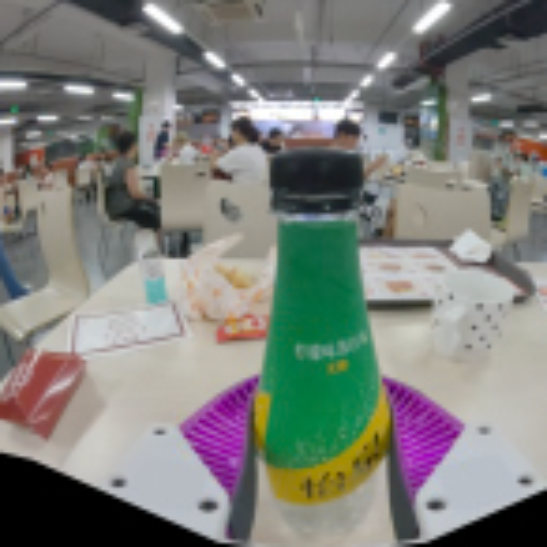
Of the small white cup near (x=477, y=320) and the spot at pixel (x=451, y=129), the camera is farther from the spot at pixel (x=451, y=129).
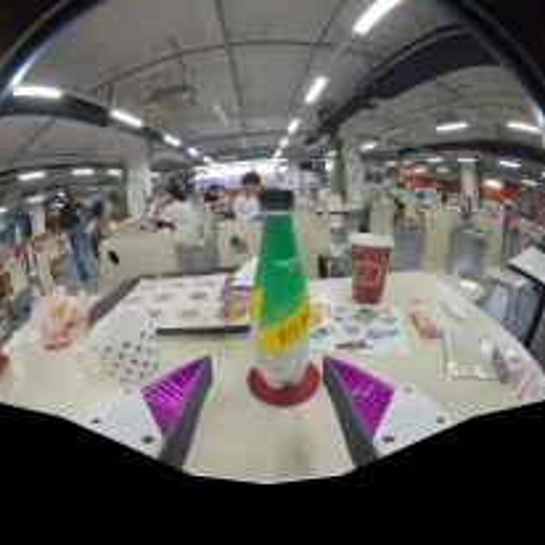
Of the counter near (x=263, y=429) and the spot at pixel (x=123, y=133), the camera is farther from the spot at pixel (x=123, y=133).
